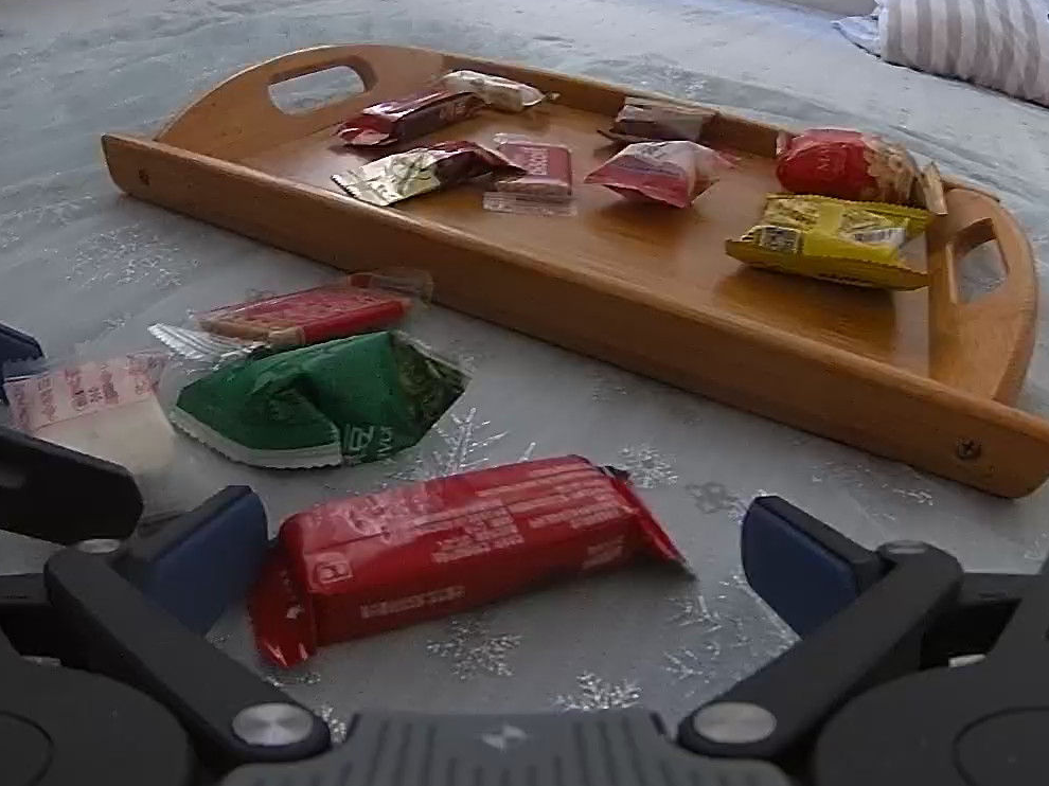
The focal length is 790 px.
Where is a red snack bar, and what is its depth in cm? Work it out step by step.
Location: (457, 555)
Edge pixels: (438, 477), (472, 609)
Size in pixels = sqrt((472 - 438)**2 + (609 - 477)**2) = 136 px
True size ~ 2.7 cm
Depth = focal length * true size / size in pixels = 790 * 2.7 / 136 = 15.7 cm
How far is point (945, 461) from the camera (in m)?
0.194
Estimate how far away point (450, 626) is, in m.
0.145
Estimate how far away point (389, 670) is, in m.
0.134
